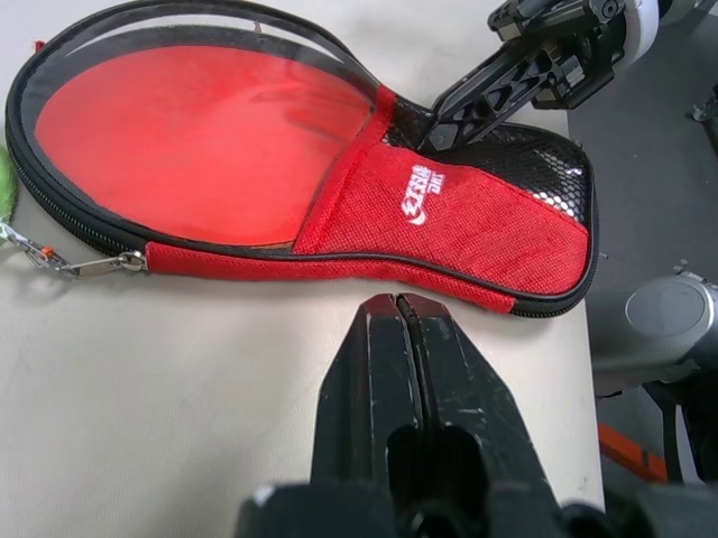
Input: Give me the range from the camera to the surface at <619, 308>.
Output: The surface at <619, 308> sits about 33.5cm away.
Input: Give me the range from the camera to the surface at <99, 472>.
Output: The surface at <99, 472> sits about 13.6cm away.
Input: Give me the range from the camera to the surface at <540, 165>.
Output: The surface at <540, 165> sits about 22.2cm away.
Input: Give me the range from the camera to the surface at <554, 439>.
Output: The surface at <554, 439> sits about 16.9cm away.
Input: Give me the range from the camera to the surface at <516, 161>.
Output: The surface at <516, 161> sits about 22.2cm away.
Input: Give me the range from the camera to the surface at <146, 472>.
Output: The surface at <146, 472> sits about 13.8cm away.
